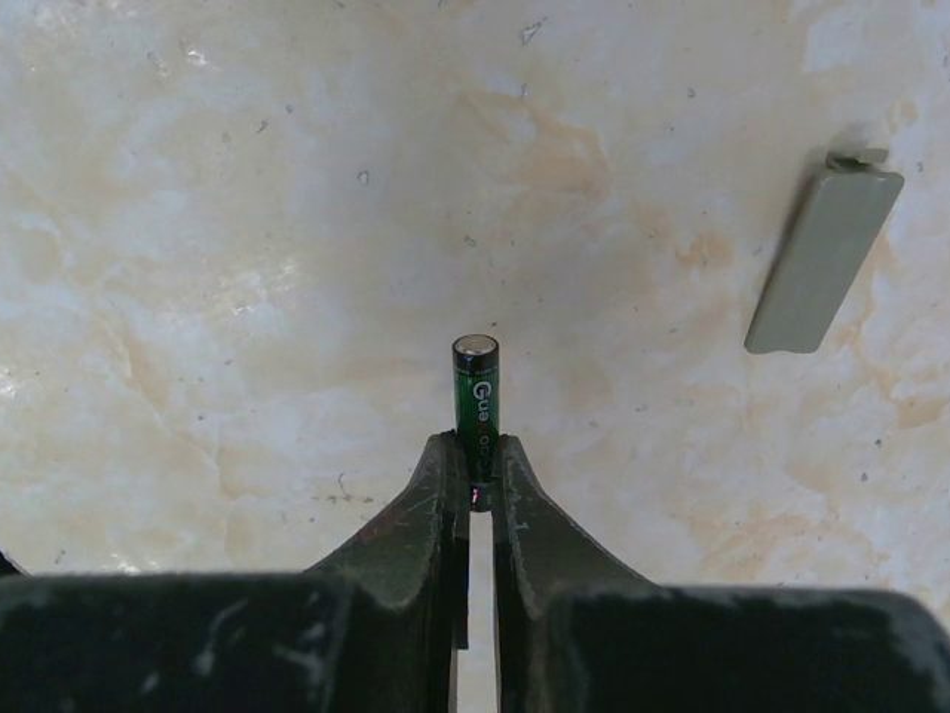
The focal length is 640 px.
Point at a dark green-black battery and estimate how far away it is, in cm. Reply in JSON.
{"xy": [477, 345], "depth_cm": 12.6}
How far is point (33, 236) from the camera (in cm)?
13.4
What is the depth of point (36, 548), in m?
0.18
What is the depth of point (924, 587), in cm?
28.0
